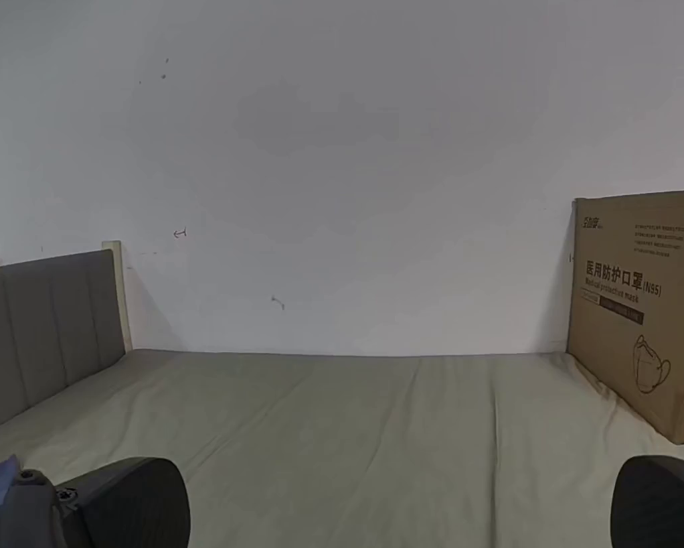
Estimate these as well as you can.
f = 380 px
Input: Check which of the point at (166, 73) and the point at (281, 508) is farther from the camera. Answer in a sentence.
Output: The point at (166, 73) lies farther out.
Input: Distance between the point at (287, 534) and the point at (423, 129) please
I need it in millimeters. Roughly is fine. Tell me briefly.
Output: Somewhere around 1032 millimeters.
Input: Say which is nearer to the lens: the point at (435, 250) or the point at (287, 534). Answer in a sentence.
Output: The point at (287, 534) is nearer the lens.
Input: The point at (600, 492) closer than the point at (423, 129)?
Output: Yes.
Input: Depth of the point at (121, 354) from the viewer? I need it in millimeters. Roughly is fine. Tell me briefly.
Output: Close to 1176 millimeters.
